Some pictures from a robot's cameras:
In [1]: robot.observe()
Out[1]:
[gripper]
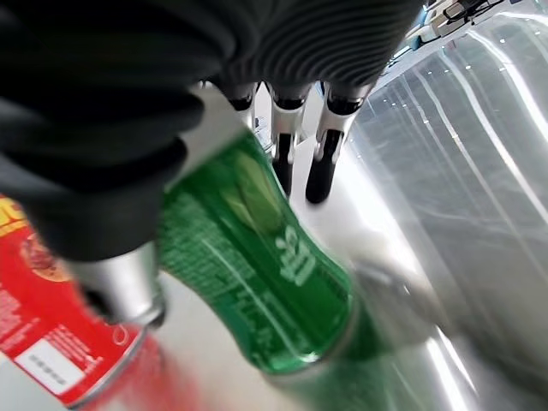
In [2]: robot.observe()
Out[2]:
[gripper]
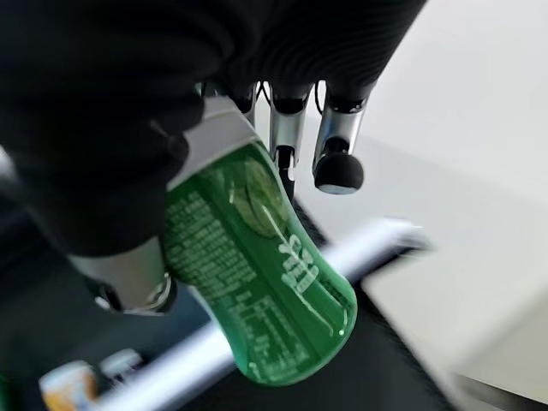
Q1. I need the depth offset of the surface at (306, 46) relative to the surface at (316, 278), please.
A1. -1.1in

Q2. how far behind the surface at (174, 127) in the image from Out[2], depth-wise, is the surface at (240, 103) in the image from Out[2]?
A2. 2.2in

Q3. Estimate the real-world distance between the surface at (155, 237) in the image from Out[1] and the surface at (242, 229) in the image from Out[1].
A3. 1.2in

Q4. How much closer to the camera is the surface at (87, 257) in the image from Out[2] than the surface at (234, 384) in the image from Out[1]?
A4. 3.8in

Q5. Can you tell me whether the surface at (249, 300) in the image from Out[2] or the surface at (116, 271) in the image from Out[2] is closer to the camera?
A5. the surface at (116, 271) in the image from Out[2]

